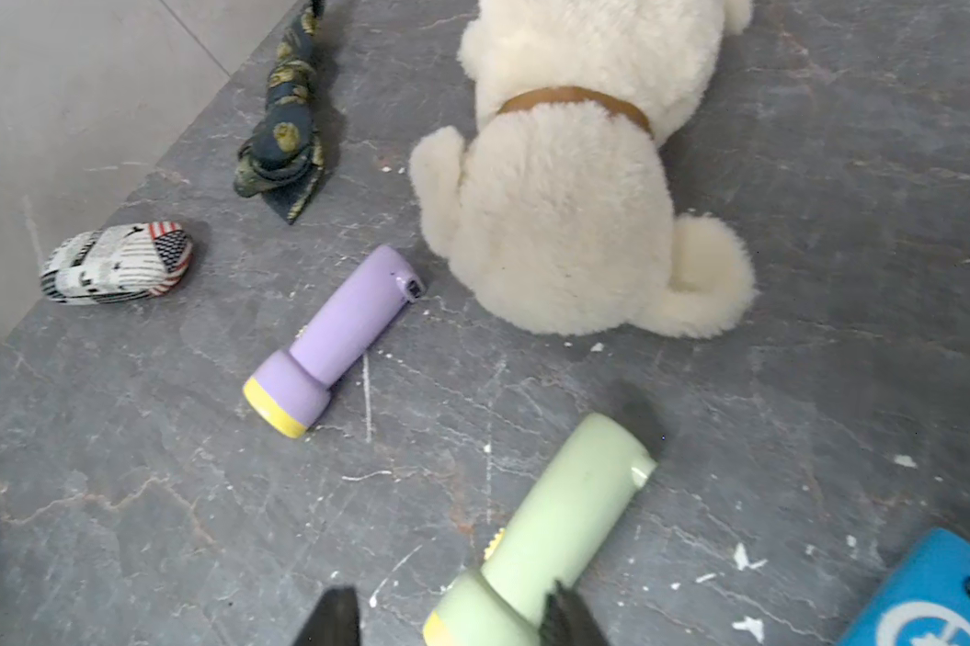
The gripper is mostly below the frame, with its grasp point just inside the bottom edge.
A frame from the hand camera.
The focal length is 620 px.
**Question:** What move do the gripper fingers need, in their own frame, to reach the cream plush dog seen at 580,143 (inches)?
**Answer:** right 2.1 inches, up 0.3 inches and forward 8.4 inches

